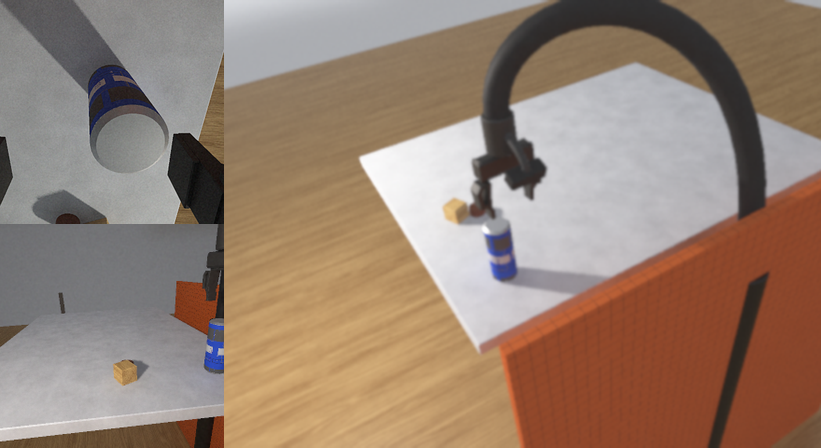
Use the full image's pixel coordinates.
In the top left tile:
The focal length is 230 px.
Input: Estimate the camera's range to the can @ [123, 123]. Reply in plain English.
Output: The can @ [123, 123] sits 145 mm from the camera.
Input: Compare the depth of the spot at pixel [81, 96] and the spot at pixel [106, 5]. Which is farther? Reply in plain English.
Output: Ranking the spot at pixel [81, 96] and the spot at pixel [106, 5] by depth, the farther comes out as the spot at pixel [81, 96].
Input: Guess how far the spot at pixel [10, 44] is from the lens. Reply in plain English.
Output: The estimated depth of the spot at pixel [10, 44] from the camera is 242 mm.
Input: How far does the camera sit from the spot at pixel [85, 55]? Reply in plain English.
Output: Looking through the camera, the spot at pixel [85, 55] is about 257 mm away.
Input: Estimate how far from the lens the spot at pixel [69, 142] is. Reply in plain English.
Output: The spot at pixel [69, 142] lies at roughly 299 mm from the camera.
